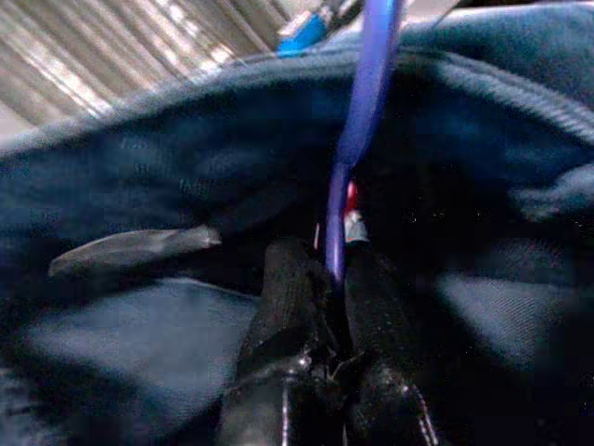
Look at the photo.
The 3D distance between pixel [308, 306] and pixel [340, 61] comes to 1.7 inches.
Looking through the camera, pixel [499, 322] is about 3.9 inches away.
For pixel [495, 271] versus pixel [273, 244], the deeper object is pixel [495, 271].
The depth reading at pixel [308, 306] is 2.5 inches.
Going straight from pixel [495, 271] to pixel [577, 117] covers 2.0 inches.
